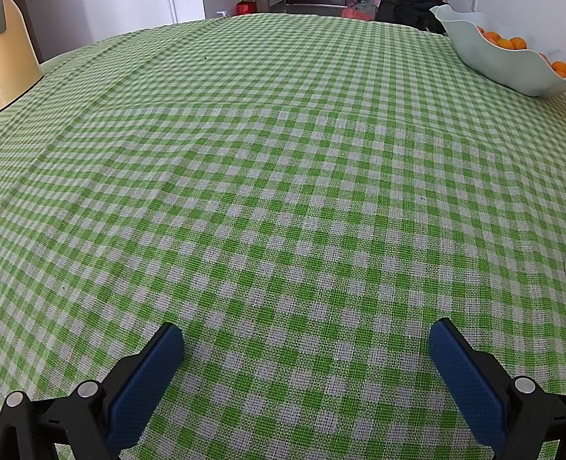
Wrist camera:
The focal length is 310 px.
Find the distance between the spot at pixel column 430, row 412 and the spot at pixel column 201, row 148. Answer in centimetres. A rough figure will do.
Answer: 18cm.
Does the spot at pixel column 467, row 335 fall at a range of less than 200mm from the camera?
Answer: Yes.
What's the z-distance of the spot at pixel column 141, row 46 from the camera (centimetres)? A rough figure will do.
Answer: 38cm.
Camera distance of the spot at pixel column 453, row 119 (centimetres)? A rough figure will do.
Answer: 20cm.
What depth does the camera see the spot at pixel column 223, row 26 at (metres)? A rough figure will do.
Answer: 0.38m.
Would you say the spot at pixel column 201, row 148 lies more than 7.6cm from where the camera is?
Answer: Yes.
